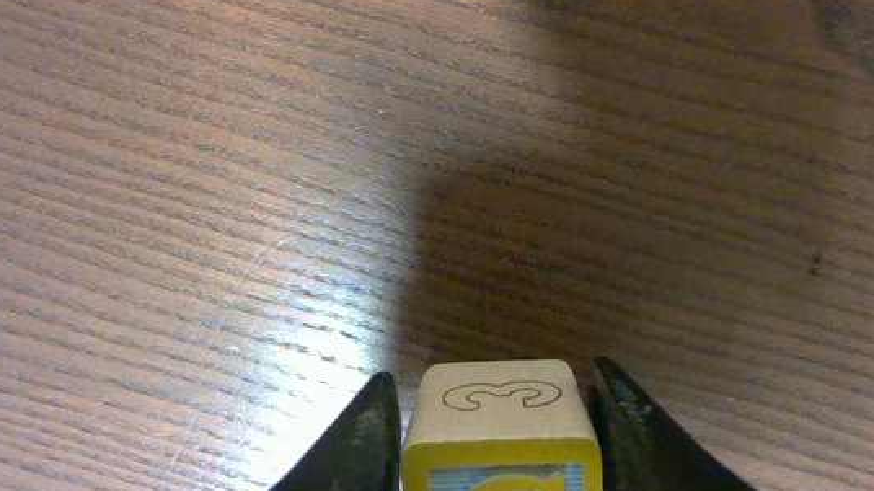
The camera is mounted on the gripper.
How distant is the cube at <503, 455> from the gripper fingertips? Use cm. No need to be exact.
2cm.
